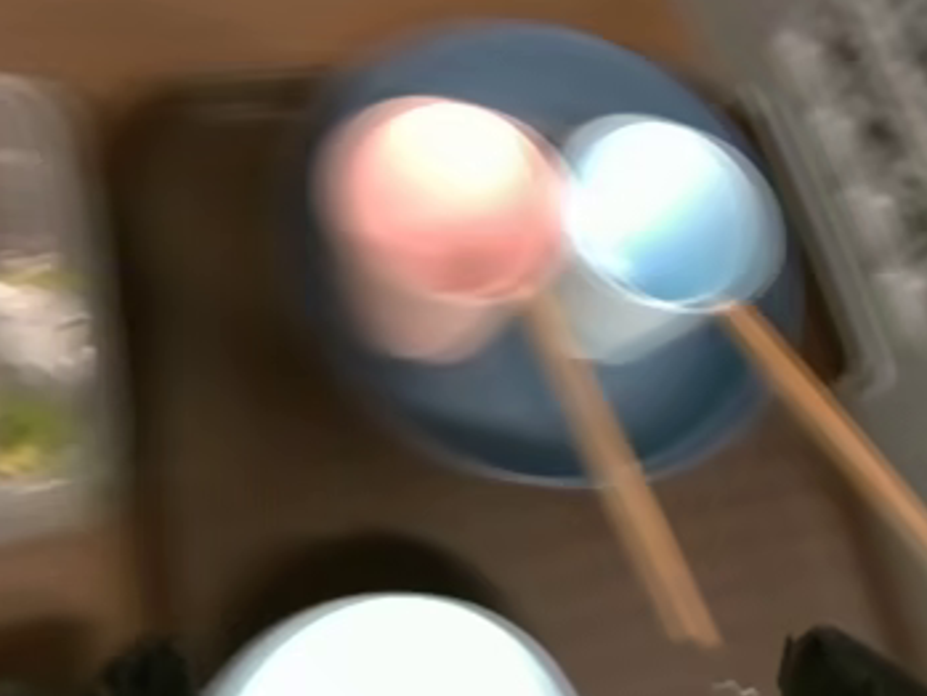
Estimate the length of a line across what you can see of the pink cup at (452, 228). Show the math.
Physical span ≈ 7.8 cm
Edges: (325, 228), (559, 228)
Span in the image = 559 − 325 = 234 px
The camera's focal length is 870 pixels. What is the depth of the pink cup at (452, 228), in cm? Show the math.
Distance = focal length × physical span / span in the image = 870 × 7.8 / 234 = 29.0 cm
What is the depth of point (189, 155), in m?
0.369
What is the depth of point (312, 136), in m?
0.385
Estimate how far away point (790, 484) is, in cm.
37.7
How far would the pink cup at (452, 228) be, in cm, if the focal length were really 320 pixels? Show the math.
Distance = focal length × physical span / span in the image = 320 × 7.8 / 234 = 10.7 cm
